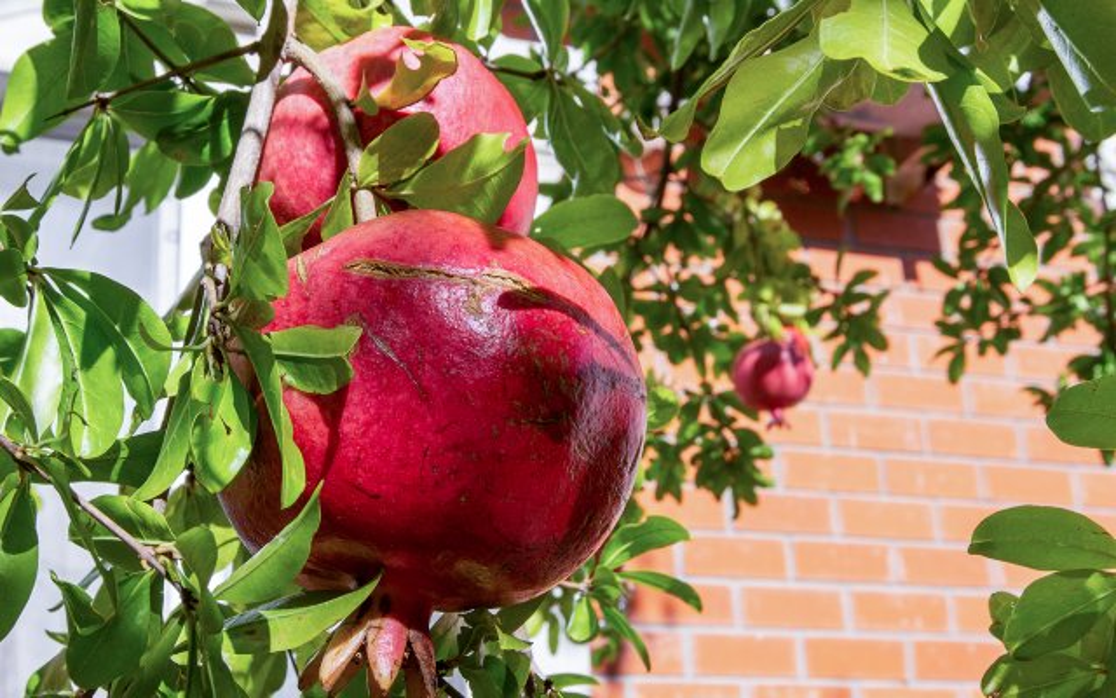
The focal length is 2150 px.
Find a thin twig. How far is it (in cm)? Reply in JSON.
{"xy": [163, 77], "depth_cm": 65.1}
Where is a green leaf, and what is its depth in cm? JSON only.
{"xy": [986, 166], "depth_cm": 50.2}
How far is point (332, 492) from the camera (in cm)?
54.4
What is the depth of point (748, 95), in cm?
52.1
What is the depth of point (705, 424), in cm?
143.3
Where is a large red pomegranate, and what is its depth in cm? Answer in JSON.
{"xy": [452, 417], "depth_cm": 53.5}
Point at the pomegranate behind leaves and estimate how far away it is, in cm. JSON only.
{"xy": [775, 374], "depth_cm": 151.6}
